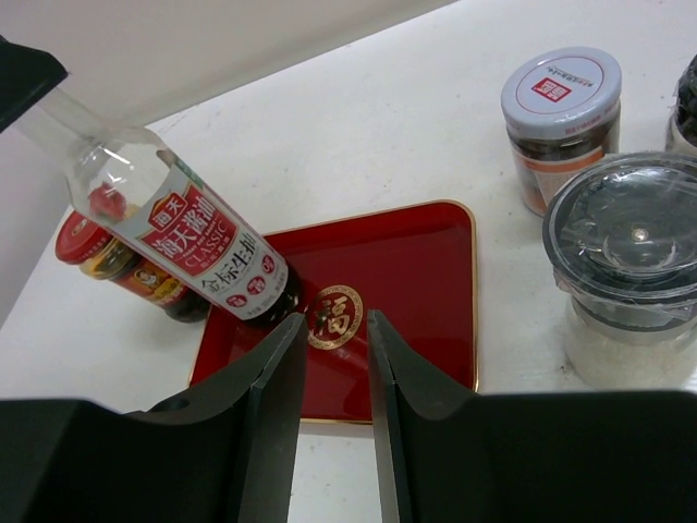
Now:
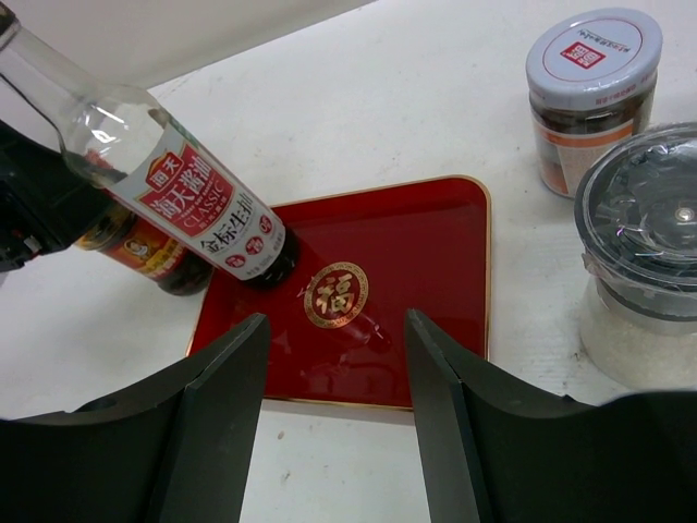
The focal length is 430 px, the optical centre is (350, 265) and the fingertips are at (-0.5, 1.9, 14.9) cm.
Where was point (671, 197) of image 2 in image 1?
[627, 220]
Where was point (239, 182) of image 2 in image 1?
[242, 222]
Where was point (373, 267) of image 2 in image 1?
[367, 289]
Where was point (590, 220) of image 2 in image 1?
[556, 242]
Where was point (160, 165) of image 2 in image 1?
[163, 205]
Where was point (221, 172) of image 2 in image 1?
[225, 212]
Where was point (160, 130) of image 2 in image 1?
[166, 170]
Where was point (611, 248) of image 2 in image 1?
[575, 267]
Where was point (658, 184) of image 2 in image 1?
[614, 208]
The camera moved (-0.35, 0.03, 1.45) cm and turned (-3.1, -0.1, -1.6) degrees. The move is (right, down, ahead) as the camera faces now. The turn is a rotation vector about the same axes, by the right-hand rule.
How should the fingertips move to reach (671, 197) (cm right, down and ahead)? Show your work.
Match in image 1: (627, 220)
Lens distortion: small
Corrected for the turn = (627, 220) rotated by (3.1, 0.1, 1.6) degrees = (631, 204)
Parallax in x = 631 - 671 = -40 px
Pixels from centre = 631 - 350 = 281 px
Depth = (focal length * move right - pixels from centre * move ahead) / parallax = (430 * (-0.35) - 281 * 1.45) / (-40) = (-150.5 - 407.45) / (-40) = -557.95 / (-40) = 13.9 cm
Right of the camera ~ 10.6 cm
Down from the camera ~ -2.2 cm
Offset = (right, down, depth) - fingertips = (10.6, -2.2, 13.9) - (-0.5, 1.9, 14.9) = (11.1, -4.1, -1.0) cm
Between the fingers? no
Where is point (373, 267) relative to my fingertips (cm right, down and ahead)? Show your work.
Match in image 1: (367, 289)
Lens distortion: small
Corrected for the turn = (367, 289) rotated by (3.1, 0.1, 1.6) degrees = (367, 266)
Parallax in x = 367 - 373 = -6 px, too small to triangulate
Estimated depth ~ 32.9 cm
Right of the camera = (x - centre x) * depth / focal length = (373 - 350) * 32.9 / 430 = 1.8 cm
Down from the camera = (y - centre y) * depth / focal length = (267 - 265) * 32.9 / 430 = 0.2 cm
Offset = (right, down, depth) - fingertips = (1.8, 0.2, 32.9) - (-0.5, 1.9, 14.9) = (2.3, -1.7, 18.0) cm
Between the fingers? no
